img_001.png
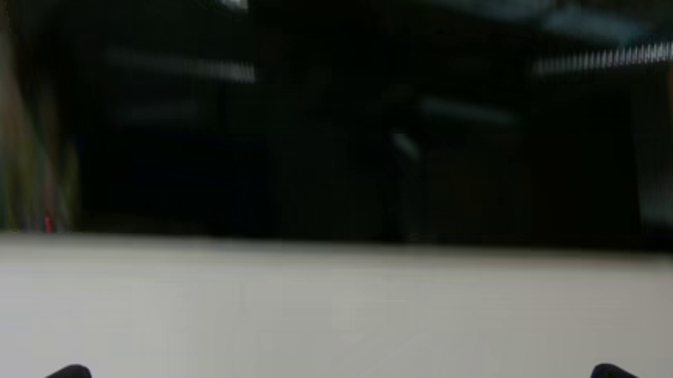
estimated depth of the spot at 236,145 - 0.683 m
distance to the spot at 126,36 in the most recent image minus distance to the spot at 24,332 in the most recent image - 0.110 m
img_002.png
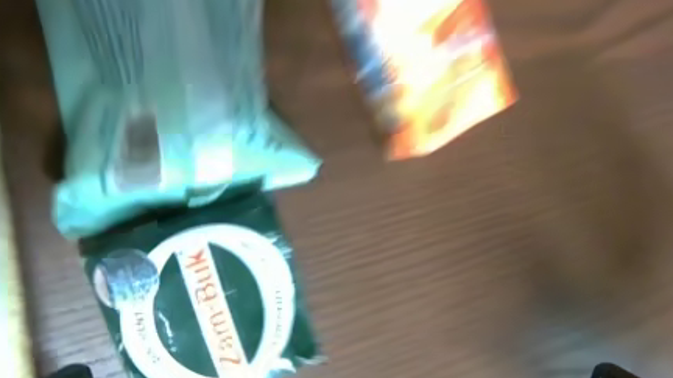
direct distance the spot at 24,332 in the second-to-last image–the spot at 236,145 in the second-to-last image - 0.332 m
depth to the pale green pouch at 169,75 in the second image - 0.140 m
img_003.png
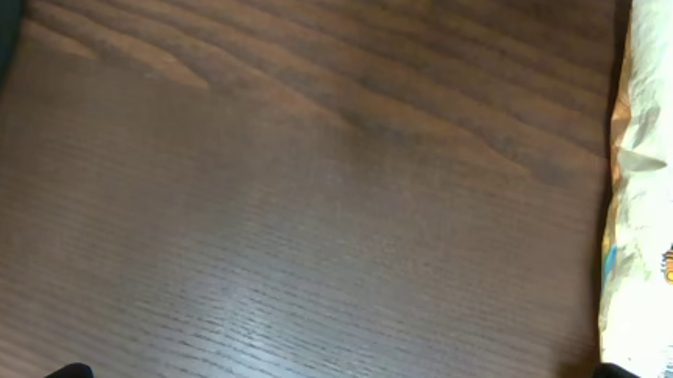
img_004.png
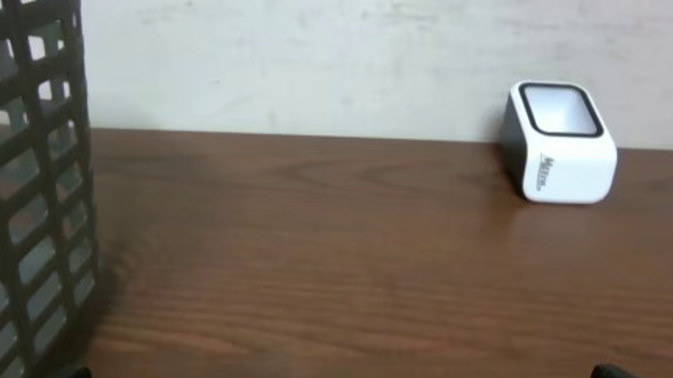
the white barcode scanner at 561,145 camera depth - 0.479 m
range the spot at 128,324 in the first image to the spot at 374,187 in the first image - 0.377 m
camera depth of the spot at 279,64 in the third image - 0.247 m
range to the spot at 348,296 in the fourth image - 0.371 m
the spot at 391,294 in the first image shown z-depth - 0.724 m
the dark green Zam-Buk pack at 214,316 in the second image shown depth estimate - 0.161 m
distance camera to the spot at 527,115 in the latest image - 0.506 m
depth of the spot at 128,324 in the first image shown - 0.588 m
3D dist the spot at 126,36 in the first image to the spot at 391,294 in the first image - 0.498 m
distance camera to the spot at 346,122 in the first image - 0.748 m
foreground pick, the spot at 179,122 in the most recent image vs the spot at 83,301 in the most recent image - the spot at 83,301 in the most recent image
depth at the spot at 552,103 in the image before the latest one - 0.238 m
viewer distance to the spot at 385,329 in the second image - 0.223 m
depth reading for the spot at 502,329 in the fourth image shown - 0.348 m
